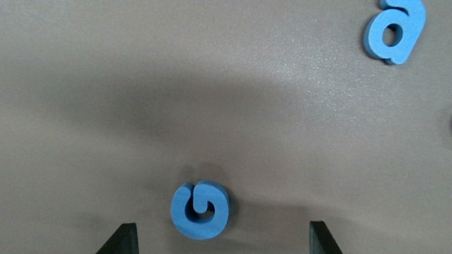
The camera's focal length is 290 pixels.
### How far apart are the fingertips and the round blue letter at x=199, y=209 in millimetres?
Around 20 millimeters.

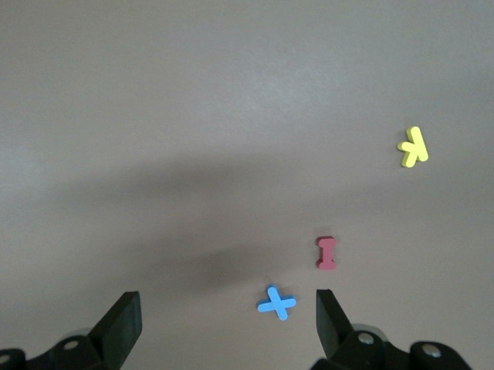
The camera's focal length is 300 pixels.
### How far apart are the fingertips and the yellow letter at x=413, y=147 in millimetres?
Around 214 millimeters.

